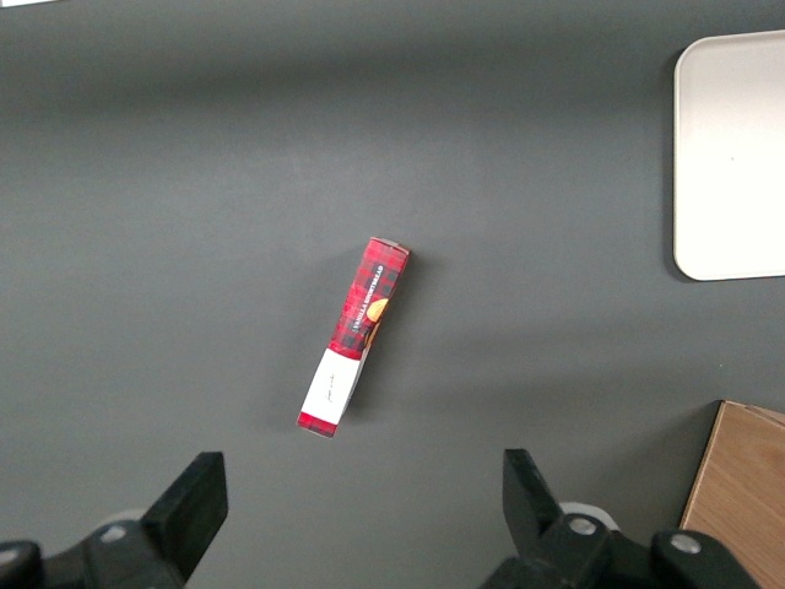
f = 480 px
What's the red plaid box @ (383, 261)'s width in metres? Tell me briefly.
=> Something like 0.04 metres.
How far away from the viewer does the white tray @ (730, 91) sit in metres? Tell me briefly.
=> Looks like 0.52 metres.
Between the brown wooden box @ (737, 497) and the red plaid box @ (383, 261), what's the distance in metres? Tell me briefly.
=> Around 0.45 metres, point to point.
